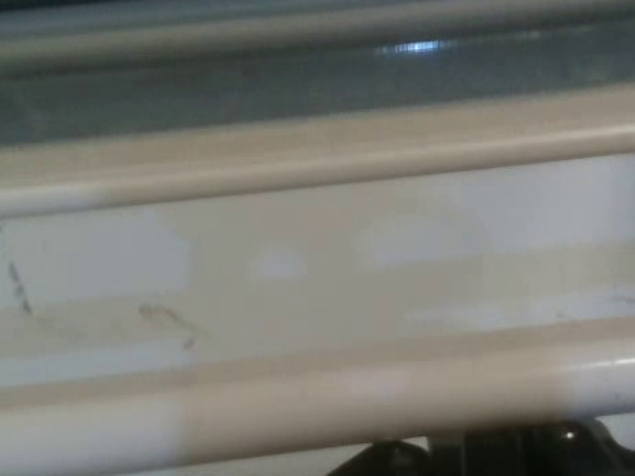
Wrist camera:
The spot at (411, 67) appears at a camera distance of 16.1 in.
Relative to the camera, the spot at (507, 211) sits at a depth of 14.2 in.
Along the camera's viewing axis, the spot at (37, 118) is 16.0 in out.
In camera coordinates, the spot at (104, 426) has a depth of 5.8 in.
Between the spot at (501, 315) and the spot at (48, 70), the one more in the foreground is the spot at (501, 315).
The estimated distance from the spot at (104, 426) to the spot at (48, 70) is 12.1 in.
The spot at (268, 227) sits 14.3 in from the camera.
The direct distance between the spot at (411, 67) and the spot at (37, 118) works out to 7.1 in.
